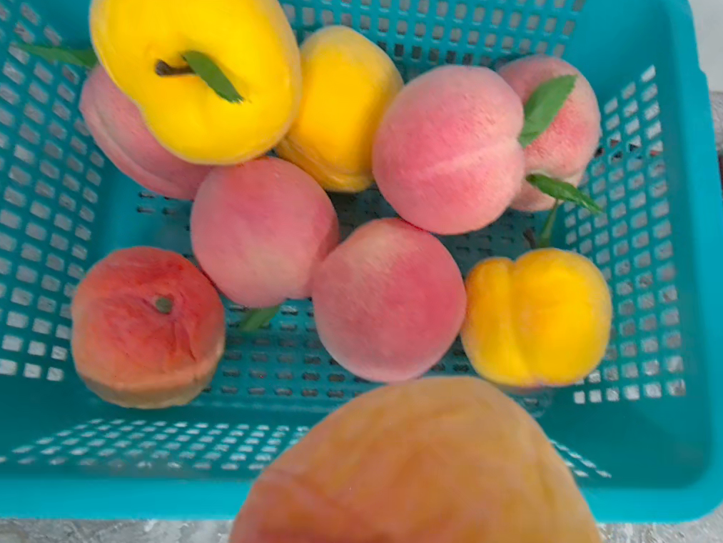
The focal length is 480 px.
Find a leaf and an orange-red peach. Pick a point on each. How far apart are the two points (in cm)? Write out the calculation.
Leaf: at (545, 102), depth ≈ 23.8 cm
Orange-red peach: at (388, 289), depth ≈ 21.9 cm
Offset across the image ≈ 11.7 cm
Depth offset = 23.8 − 21.9 = 1.9 cm
Total distance = √(offset across the image² + depth offset²) = √(11.7² + 1.9²) = 11.9 cm
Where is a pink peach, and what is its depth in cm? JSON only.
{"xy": [112, 117], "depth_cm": 23.5}
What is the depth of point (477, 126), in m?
0.209
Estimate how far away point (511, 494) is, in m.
0.074
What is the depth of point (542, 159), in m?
0.261
